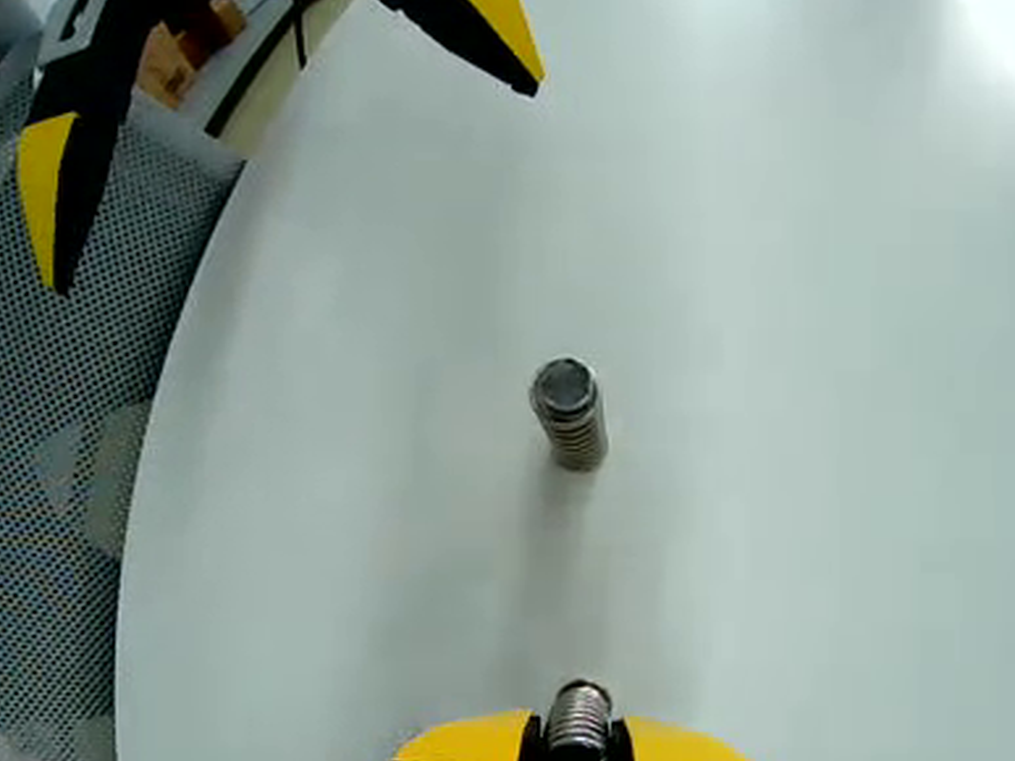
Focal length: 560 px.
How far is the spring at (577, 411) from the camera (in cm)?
12.2
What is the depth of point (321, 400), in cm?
18.2
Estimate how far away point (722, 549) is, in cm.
16.1
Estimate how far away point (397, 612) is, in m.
0.16
